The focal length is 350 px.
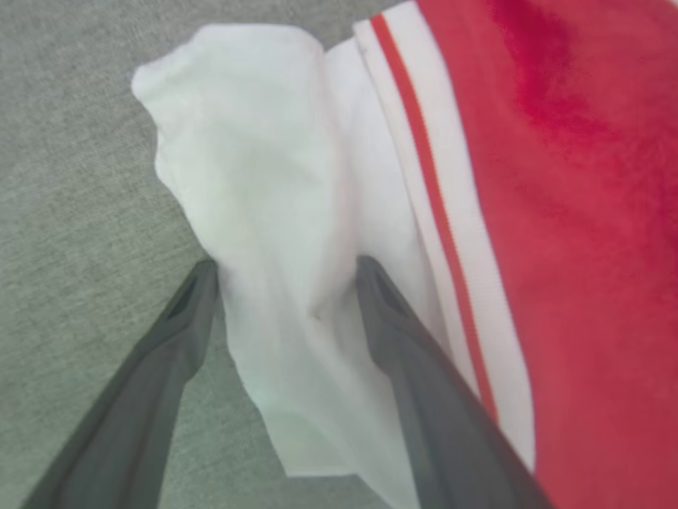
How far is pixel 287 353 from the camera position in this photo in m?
0.099

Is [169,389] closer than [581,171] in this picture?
Yes

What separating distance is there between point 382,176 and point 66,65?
3.93 inches

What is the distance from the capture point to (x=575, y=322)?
0.110 m

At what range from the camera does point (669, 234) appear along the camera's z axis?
0.110 meters

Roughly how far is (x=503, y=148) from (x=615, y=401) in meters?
0.087

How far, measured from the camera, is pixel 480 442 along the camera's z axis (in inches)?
2.30

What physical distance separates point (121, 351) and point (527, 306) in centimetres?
11.9

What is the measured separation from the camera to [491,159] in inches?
4.00

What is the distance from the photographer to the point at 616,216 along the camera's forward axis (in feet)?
0.355

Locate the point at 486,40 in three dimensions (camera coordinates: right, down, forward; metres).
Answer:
(0.042, -0.061, 0.100)

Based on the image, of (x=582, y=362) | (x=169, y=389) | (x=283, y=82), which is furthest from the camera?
(x=582, y=362)

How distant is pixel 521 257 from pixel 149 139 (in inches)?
4.42

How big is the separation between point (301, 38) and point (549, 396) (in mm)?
128

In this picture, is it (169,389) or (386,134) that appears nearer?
(169,389)

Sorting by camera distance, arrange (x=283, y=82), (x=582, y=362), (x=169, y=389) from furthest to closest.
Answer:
(x=582, y=362)
(x=283, y=82)
(x=169, y=389)

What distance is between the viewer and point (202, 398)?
9.9 centimetres

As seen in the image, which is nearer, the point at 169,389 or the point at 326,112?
the point at 169,389

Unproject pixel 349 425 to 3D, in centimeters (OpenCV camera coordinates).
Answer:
(0.3, 4.9, 10.1)

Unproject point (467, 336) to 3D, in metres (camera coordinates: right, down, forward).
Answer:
(0.036, 0.023, 0.104)

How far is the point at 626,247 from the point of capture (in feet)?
0.358

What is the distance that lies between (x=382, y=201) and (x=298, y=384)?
2.30 inches

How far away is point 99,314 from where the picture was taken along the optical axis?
0.094m
